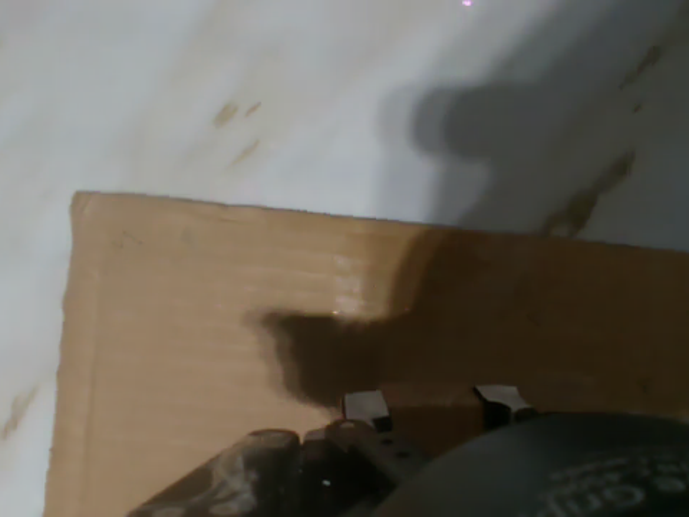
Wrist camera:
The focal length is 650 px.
Query: Depth to the spot at pixel <333, 316>, please. Report lengths in m. Round it. Number only.
Result: 0.25
Query: Depth to the spot at pixel <404, 128>, please. Report lengths in m. Round it. Number only.
Result: 0.25
Query: Depth to the spot at pixel <537, 160>, please. Report lengths in m. Round it. Number only.
Result: 0.25
Query: Depth to the spot at pixel <544, 96>, please. Report lengths in m. Round it. Number only.
Result: 0.25
